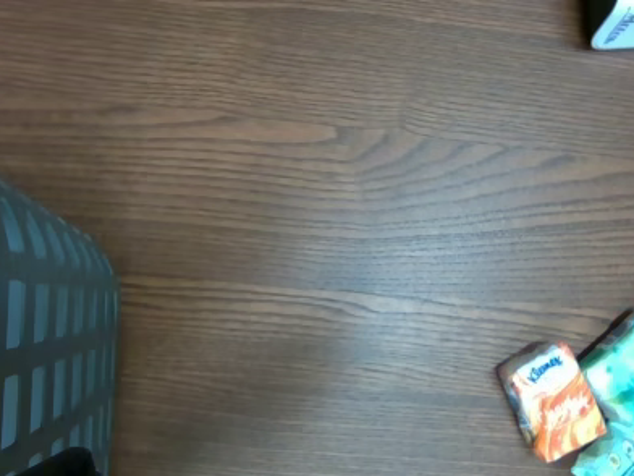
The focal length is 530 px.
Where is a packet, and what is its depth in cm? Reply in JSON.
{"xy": [553, 403], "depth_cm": 37.6}
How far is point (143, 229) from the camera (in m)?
0.382
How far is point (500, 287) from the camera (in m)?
0.405
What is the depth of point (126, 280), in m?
0.381
